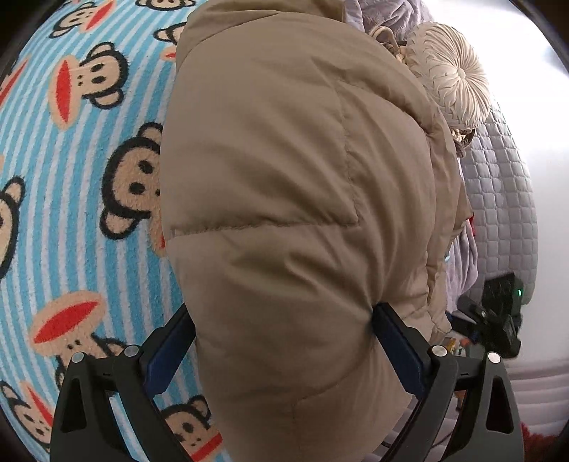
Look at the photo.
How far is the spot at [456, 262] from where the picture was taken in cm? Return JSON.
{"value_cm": 55.8}
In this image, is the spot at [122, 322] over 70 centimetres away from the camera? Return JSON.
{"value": false}
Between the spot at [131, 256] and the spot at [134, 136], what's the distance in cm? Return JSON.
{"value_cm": 22.5}
